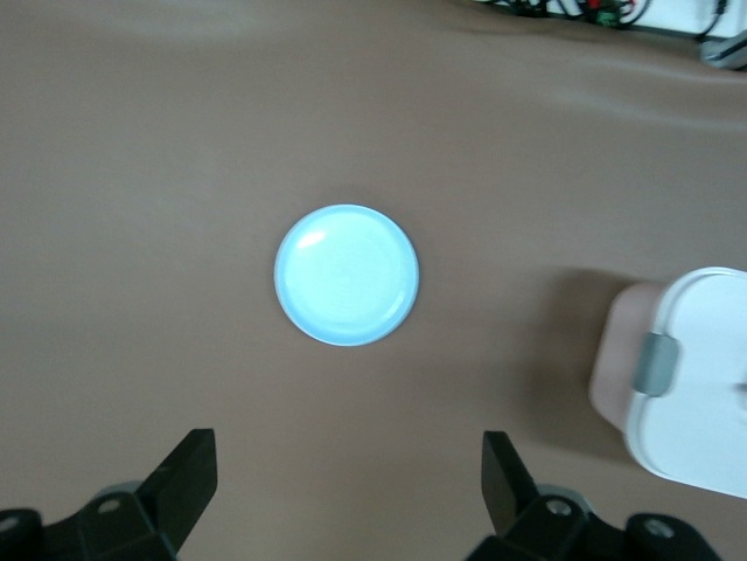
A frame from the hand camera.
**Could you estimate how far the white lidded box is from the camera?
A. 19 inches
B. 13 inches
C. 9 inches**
A.

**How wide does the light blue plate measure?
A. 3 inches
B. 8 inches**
B.

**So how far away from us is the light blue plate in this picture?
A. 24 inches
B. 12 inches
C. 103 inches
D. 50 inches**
A.

